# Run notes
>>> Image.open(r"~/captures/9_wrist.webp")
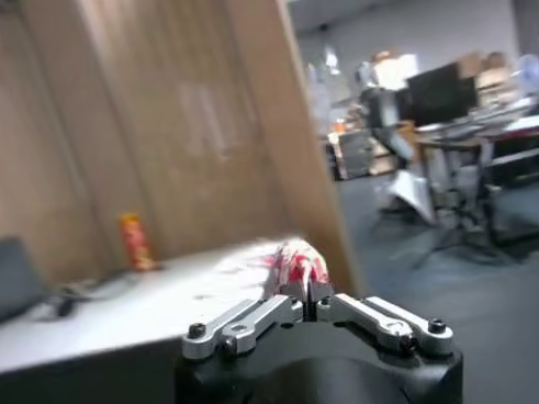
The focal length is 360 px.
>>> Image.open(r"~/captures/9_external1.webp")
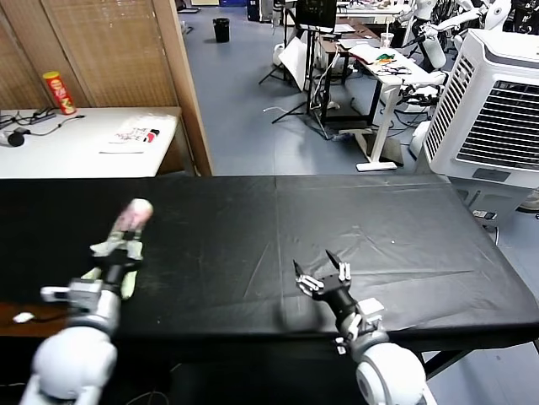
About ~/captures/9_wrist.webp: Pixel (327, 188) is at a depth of 1.04 meters.
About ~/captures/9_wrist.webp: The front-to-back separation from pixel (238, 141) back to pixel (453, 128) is 1.57 meters.
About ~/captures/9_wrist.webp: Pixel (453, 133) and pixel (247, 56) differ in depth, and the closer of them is pixel (247, 56).
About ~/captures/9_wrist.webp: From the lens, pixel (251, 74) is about 1.32 meters away.
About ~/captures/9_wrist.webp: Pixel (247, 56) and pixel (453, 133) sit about 2.07 meters from each other.
